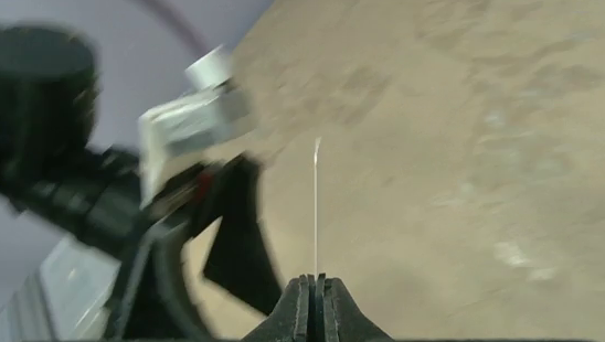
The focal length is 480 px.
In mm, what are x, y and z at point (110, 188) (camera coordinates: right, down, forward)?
(-114, 10, 290)

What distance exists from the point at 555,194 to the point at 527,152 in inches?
1.85

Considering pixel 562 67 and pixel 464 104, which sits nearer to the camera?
pixel 562 67

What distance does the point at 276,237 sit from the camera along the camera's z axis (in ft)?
1.642

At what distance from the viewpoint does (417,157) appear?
1.452ft

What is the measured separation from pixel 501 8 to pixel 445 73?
3.59 inches

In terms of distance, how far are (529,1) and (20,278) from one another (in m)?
0.838

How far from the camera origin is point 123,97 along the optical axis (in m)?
0.792

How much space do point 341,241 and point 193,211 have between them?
7.49 inches

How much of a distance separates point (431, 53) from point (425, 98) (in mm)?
67

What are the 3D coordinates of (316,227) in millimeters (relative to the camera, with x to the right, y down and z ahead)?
(14, 56, 473)

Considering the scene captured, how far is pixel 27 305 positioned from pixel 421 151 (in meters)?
0.657

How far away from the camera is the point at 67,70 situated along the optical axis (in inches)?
10.02

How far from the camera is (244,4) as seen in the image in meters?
0.855

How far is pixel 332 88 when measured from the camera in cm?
59.0

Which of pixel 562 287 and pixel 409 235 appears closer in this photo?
pixel 562 287

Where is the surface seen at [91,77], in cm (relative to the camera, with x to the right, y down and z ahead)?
(-11.5, -5.1, 26.6)

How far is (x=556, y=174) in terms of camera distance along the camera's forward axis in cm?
34.7

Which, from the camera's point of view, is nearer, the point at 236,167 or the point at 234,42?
the point at 236,167

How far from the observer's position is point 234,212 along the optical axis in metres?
0.339

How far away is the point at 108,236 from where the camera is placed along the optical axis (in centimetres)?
28.3

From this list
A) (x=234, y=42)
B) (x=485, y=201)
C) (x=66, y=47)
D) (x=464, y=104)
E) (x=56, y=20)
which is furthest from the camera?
(x=234, y=42)

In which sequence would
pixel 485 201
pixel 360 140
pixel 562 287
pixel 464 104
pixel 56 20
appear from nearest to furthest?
pixel 562 287
pixel 485 201
pixel 464 104
pixel 360 140
pixel 56 20
